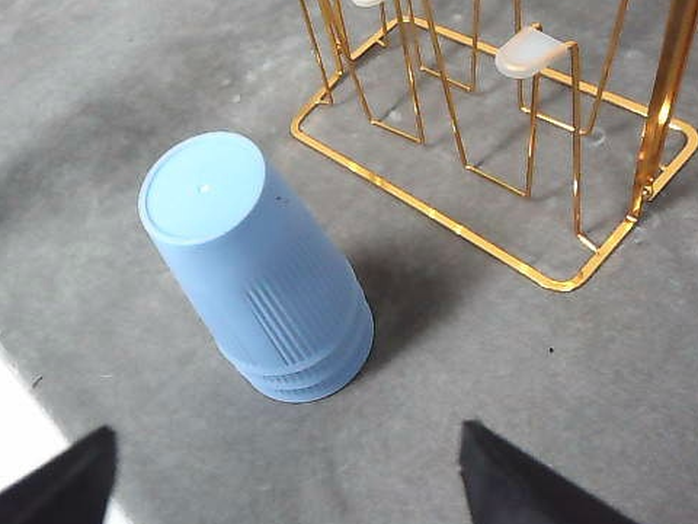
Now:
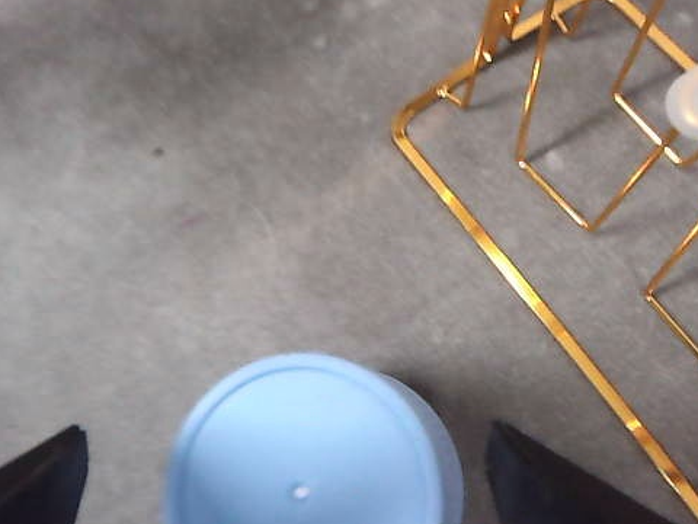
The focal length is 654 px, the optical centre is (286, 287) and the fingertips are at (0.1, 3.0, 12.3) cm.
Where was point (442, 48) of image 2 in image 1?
[312, 79]
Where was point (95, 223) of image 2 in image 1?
[112, 240]
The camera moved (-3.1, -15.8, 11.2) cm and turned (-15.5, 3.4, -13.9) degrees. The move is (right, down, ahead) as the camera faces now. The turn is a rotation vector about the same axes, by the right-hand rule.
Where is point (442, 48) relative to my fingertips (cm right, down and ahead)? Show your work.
Match in image 1: (312, 79)
Lens distortion: small
Without the rotation = (312, 79) rotated by (15.5, -3.4, 13.9) degrees = (353, -127)
Disparity in y = -127 - 48 = -175 px
Pixels from centre = -127 - 287 = -414 px
Depth = (focal length * move down - pixels from centre * move ahead) / disparity = (654 * (-15.8) - (-414) * 11.2) / (-175) = (-10333.2 - (-4636.8)) / (-175) = -5696.4 / (-175) = 32.6 cm
Right of the camera = (x - centre x) * depth / focal length = (442 - 286) * 32.6 / 654 = 7.8 cm
Down from the camera = (y - centre y) * depth / focal length = (48 - 287) * 32.6 / 654 = -11.9 cm
From the fingertips = (right, down, depth) - fingertips = (7.8, -11.9, 32.6) - (0.1, 3.0, 12.3) = (7.7, -14.9, 20.3) cm
Is that point where the fingertips would close? no
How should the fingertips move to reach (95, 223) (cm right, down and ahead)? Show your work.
Match in image 1: (112, 240)
Lens distortion: small
Without the rotation = (112, 240) rotated by (15.5, -3.4, 13.9) degrees = (97, 3)
Disparity in y = 3 - 223 = -220 px
Pixels from centre = 3 - 287 = -284 px
Depth = (focal length * move down - pixels from centre * move ahead) / disparity = (654 * (-15.8) - (-284) * 11.2) / (-220) = (-10333.2 - (-3180.8)) / (-220) = -7152.4 / (-220) = 32.5 cm
Right of the camera = (x - centre x) * depth / focal length = (95 - 286) * 32.5 / 654 = -9.5 cm
Down from the camera = (y - centre y) * depth / focal length = (223 - 287) * 32.5 / 654 = -3.2 cm
From the fingertips = (right, down, depth) - fingertips = (-9.5, -3.2, 32.5) - (0.1, 3.0, 12.3) = (-9.6, -6.2, 20.2) cm
Is that point where the fingertips would close? no
